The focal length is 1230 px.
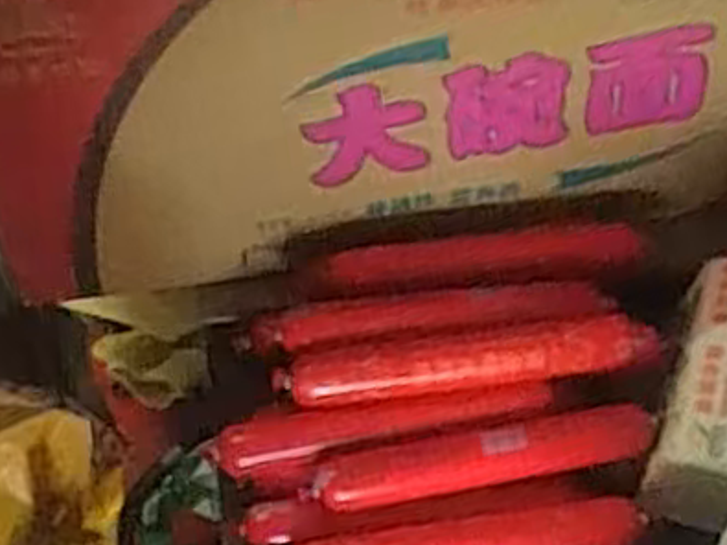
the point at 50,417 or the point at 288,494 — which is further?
the point at 50,417

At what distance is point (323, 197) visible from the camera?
0.637 m

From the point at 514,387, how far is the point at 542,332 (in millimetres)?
31

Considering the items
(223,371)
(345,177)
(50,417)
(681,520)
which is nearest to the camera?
(681,520)

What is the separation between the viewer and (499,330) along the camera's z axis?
1.968 feet

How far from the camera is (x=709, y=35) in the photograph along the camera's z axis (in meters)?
0.573

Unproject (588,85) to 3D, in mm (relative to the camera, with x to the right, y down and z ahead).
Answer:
(107, -89, 592)

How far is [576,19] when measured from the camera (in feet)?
1.820

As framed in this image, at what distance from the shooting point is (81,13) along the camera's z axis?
1.687 ft

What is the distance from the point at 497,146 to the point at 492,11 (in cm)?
9.0

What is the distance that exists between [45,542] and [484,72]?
0.737 meters

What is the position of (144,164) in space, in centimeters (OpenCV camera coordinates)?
(-10.5, -5.2, 59.6)

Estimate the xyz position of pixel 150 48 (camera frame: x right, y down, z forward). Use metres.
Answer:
(-0.091, -0.095, 0.528)

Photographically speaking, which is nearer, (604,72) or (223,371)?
(604,72)

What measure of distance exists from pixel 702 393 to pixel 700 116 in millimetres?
139

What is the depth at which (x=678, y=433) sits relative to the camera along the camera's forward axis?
22.78 inches

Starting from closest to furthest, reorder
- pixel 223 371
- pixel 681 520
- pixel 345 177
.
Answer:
pixel 681 520, pixel 345 177, pixel 223 371

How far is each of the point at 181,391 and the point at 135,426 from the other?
179 millimetres

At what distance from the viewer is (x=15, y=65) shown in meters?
0.541

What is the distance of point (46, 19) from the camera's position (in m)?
0.516

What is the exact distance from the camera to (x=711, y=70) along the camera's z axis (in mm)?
593

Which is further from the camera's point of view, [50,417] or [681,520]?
[50,417]

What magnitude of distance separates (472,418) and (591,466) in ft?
0.203
